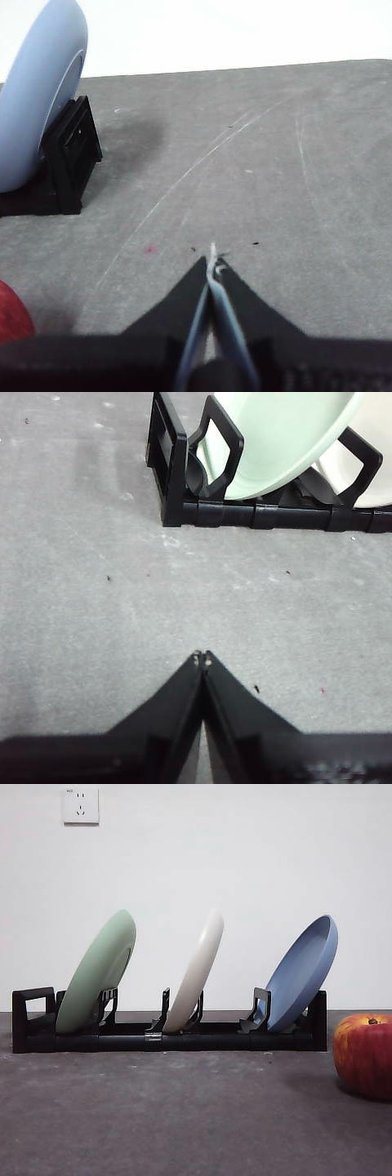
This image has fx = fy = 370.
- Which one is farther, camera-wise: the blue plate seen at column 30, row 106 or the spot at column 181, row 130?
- The spot at column 181, row 130.
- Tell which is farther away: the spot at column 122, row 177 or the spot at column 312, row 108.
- The spot at column 312, row 108.
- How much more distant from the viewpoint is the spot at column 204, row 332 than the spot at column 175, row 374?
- About 4 centimetres.
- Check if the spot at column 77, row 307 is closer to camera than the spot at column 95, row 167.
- Yes.
